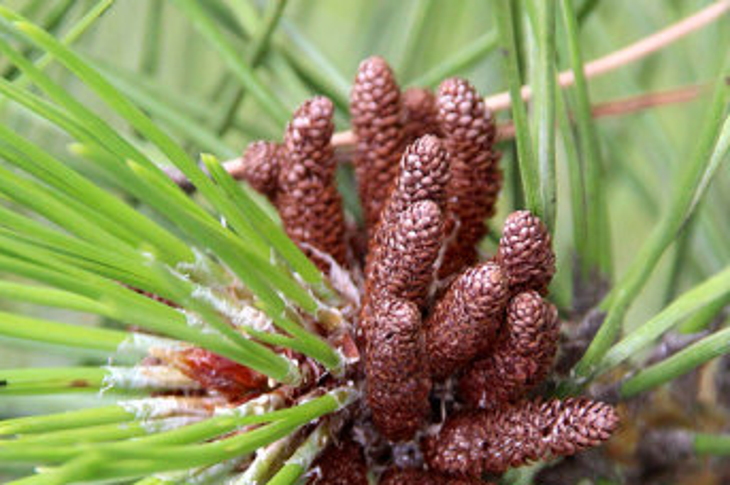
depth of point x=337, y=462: 17.5 centimetres
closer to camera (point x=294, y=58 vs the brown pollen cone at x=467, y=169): the brown pollen cone at x=467, y=169
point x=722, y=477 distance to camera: 21.6 centimetres
